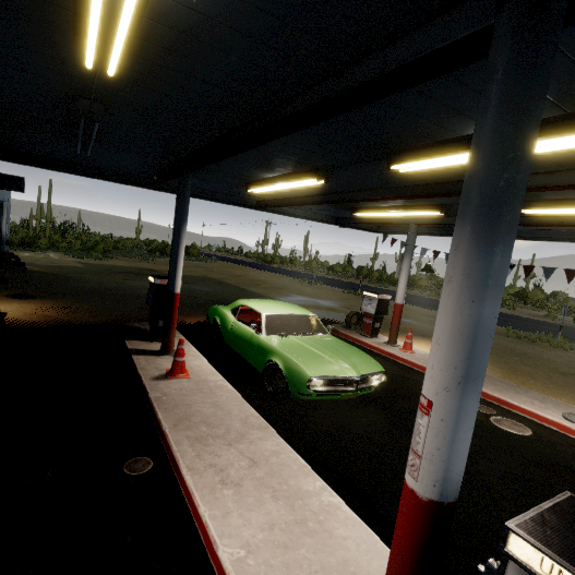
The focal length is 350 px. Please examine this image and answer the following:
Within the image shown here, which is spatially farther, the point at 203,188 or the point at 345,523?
the point at 203,188

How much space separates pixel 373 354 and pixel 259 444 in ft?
22.8

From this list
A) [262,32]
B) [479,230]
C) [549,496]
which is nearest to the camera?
[479,230]

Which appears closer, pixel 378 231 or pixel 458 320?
pixel 458 320

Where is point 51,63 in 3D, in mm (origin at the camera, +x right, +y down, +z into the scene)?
(-2366, -2237, 3375)

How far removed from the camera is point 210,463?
159 inches

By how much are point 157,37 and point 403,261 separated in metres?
9.80

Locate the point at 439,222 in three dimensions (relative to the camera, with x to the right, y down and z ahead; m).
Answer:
(4.32, -1.86, 10.31)

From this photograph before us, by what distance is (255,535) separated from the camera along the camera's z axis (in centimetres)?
315

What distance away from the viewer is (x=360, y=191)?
7.89m

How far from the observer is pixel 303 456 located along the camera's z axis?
485cm

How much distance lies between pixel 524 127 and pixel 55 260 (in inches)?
1198

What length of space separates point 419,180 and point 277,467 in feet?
17.1

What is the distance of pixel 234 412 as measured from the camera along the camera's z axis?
17.5 feet

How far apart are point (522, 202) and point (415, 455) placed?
4.69 feet

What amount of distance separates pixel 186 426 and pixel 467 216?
4.37 m

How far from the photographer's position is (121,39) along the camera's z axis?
2.41 meters

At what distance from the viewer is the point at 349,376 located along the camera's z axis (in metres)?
5.98

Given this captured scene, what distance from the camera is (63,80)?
3742mm

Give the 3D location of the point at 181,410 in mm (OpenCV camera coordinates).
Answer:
(-1592, 1858, 5133)

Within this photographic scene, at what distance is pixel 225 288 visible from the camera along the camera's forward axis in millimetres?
21254

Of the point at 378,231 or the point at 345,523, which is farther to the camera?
the point at 378,231

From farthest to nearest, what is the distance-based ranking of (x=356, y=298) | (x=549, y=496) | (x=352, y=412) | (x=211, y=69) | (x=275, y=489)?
(x=356, y=298)
(x=352, y=412)
(x=549, y=496)
(x=275, y=489)
(x=211, y=69)
